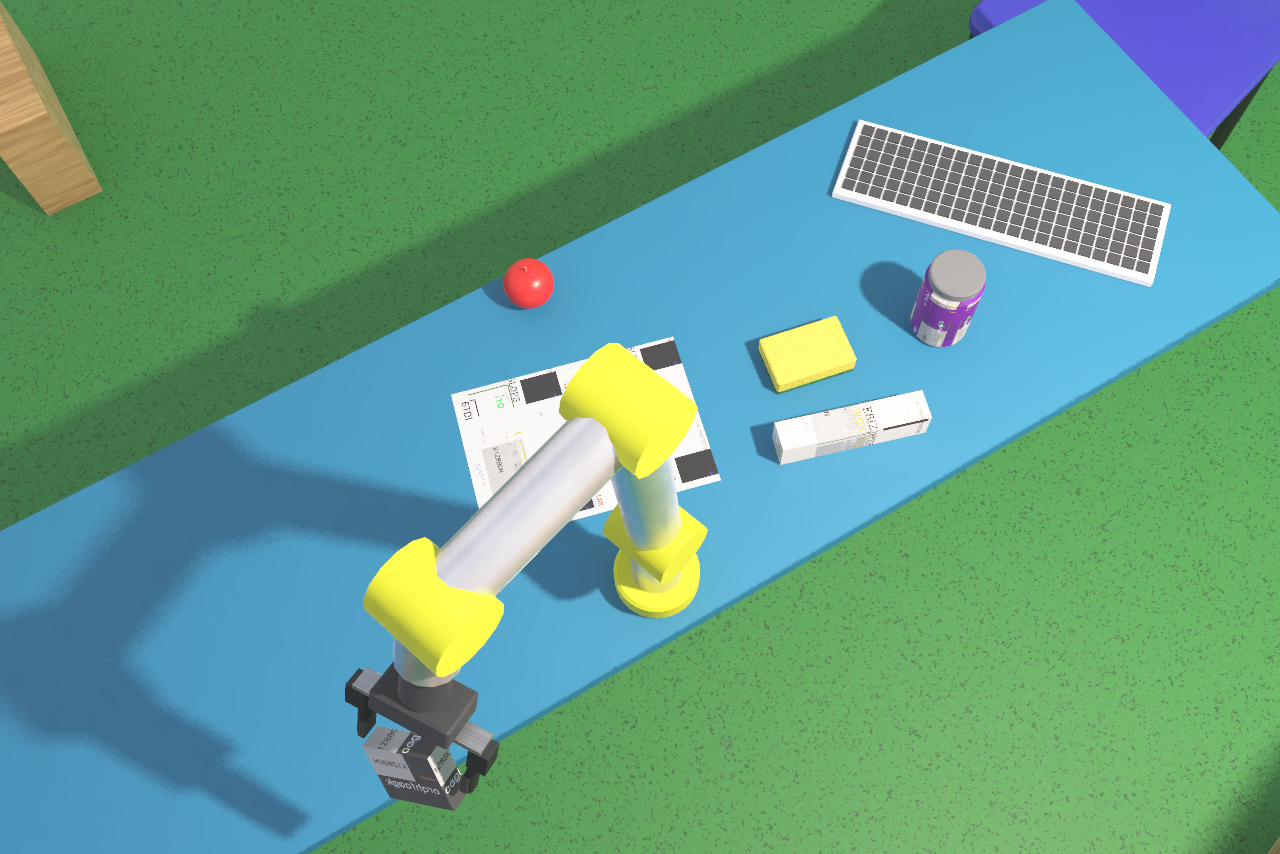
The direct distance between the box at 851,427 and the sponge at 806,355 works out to 12 centimetres.
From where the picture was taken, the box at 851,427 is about 154 centimetres away.
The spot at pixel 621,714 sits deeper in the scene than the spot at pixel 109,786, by 71 centimetres.
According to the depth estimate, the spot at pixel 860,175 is 173 centimetres from the camera.
